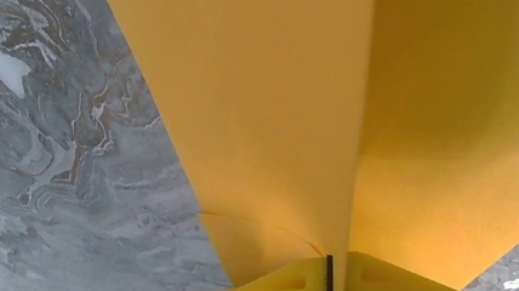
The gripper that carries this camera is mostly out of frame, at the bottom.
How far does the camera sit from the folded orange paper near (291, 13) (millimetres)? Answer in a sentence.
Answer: The folded orange paper near (291, 13) has a depth from the camera of 96mm.
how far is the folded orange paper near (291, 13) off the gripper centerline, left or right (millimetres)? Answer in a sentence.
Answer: The left/right displacement of the folded orange paper near (291, 13) relative to the tool tip is 8mm to the left.
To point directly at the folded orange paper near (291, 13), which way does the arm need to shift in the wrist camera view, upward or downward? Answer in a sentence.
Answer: To point straight at the folded orange paper near (291, 13), the robot's hand shifts in its camera picture up.
